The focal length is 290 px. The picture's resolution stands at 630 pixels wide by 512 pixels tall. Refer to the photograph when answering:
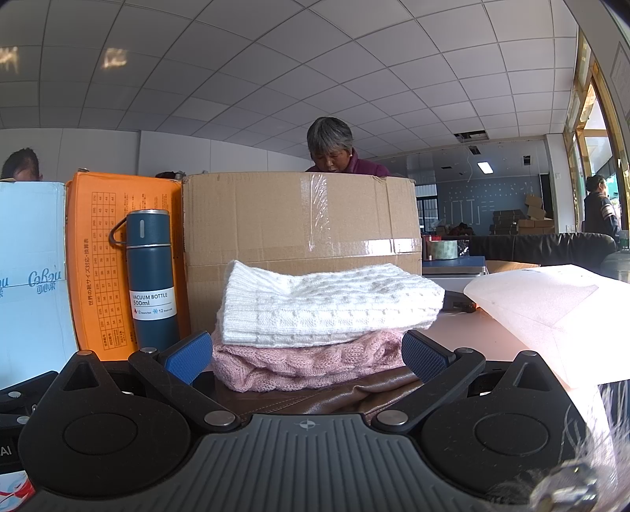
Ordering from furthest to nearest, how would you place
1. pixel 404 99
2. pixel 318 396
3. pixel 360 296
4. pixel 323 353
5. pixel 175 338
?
1. pixel 404 99
2. pixel 175 338
3. pixel 360 296
4. pixel 323 353
5. pixel 318 396

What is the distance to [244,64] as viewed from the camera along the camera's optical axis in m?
2.345

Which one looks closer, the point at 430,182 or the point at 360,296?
the point at 360,296

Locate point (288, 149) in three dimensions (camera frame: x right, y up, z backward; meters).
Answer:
(-0.300, 2.028, -5.017)

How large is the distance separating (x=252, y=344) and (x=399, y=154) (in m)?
5.894

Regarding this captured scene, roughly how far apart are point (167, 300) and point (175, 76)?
3.004 meters

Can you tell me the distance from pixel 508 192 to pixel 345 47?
528.3 centimetres

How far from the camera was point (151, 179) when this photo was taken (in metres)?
0.414

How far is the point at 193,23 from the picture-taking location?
5.237ft

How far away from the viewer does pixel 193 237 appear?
41.5 centimetres

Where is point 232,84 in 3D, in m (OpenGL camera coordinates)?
(-0.789, 1.926, -2.690)

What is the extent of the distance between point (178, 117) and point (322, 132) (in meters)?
3.148

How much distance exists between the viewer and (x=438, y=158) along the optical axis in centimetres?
520.6

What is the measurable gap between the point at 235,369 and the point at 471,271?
0.550 m

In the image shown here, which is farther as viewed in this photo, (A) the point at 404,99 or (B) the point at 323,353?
(A) the point at 404,99

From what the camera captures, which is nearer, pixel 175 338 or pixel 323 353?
pixel 323 353

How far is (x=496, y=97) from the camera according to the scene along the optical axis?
2663 millimetres

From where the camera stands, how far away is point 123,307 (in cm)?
37.1

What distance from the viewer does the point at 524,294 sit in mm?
288

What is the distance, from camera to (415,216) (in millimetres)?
523

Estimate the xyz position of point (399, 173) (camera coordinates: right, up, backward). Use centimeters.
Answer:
(203.0, 192.2, -591.2)

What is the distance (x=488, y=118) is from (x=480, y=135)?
27.50 inches

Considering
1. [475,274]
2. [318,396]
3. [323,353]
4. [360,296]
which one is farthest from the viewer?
[475,274]
